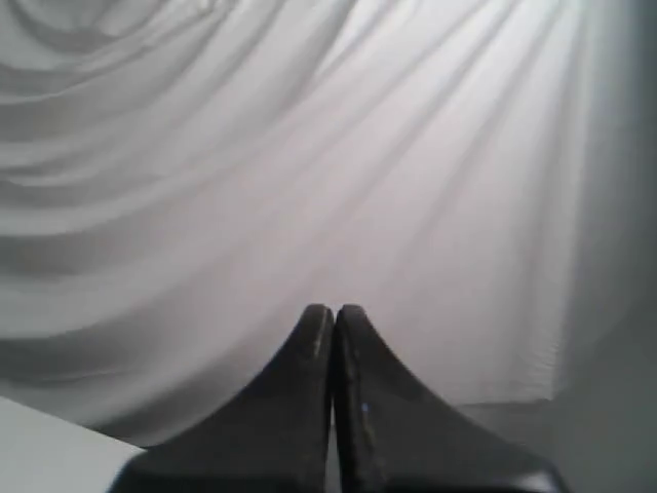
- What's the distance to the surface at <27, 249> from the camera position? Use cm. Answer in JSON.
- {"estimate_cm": 89.7}
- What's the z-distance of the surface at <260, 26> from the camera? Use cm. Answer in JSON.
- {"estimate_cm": 82.0}
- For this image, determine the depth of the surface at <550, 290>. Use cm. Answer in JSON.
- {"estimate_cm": 84.7}
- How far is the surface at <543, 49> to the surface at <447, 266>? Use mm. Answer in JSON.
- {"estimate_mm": 393}
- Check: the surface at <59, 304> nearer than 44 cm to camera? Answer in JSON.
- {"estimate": false}
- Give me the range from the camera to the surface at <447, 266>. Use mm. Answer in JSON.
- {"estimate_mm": 912}
